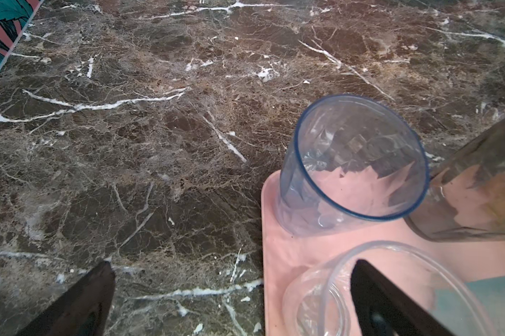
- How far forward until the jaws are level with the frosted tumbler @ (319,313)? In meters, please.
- 0.005 m
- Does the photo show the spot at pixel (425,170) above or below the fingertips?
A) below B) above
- B) above
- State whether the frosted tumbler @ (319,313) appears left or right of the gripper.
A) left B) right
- B) right
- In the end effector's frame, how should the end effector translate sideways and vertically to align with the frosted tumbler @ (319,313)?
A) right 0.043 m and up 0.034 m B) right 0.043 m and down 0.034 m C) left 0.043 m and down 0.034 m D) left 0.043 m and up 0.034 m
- B) right 0.043 m and down 0.034 m
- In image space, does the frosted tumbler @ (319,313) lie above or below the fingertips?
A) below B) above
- A) below
